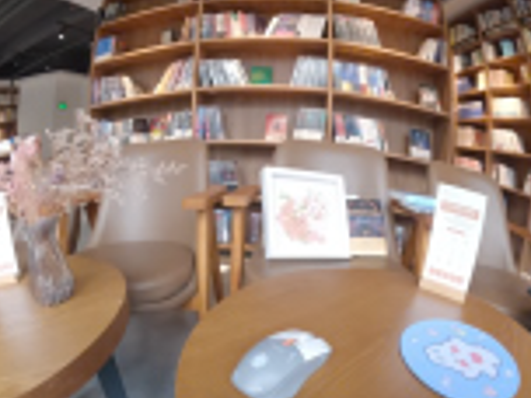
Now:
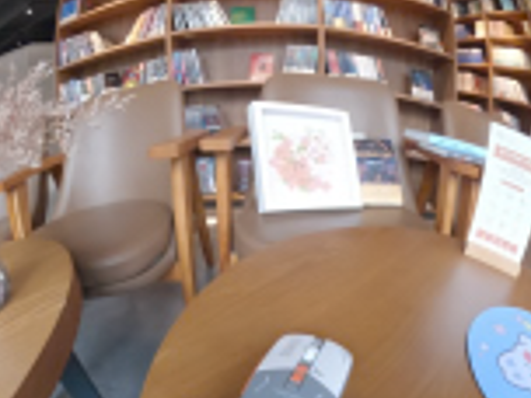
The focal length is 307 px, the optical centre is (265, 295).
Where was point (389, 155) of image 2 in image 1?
[377, 213]
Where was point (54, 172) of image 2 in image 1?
[88, 208]
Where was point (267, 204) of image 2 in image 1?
[272, 251]
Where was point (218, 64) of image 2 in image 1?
[237, 121]
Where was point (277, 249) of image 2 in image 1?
[275, 280]
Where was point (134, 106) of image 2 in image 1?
[167, 159]
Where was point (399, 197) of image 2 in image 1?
[384, 249]
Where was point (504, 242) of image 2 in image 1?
[452, 276]
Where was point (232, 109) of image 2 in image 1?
[247, 167]
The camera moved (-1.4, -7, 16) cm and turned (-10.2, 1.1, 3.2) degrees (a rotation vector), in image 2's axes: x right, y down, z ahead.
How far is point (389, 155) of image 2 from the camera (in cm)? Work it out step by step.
Same point in image 1: (377, 213)
Lens distortion: too large to triangulate
Depth: about 80.0 cm
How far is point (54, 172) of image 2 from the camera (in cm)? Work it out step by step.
Same point in image 1: (88, 208)
Lens distortion: too large to triangulate
Depth: about 98.2 cm
